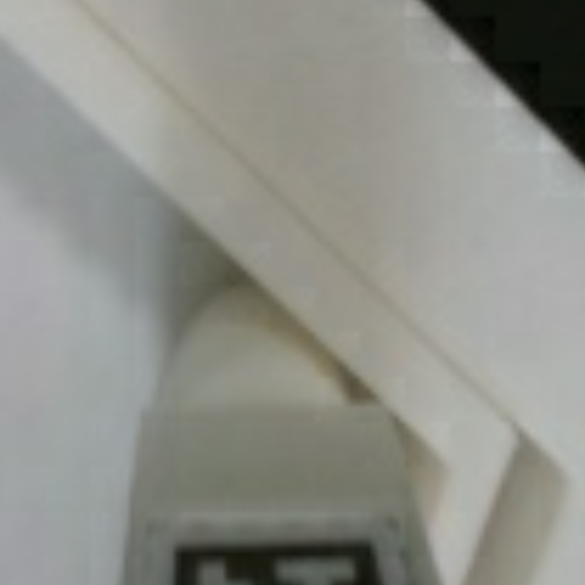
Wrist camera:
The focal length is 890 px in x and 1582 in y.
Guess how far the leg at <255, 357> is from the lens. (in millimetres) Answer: 125 millimetres
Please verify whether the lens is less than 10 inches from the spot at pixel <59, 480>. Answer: Yes
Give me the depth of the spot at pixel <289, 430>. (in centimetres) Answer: 10.1 centimetres
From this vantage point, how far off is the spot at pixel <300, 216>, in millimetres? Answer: 116 millimetres
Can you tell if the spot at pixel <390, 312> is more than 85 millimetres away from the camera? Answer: Yes
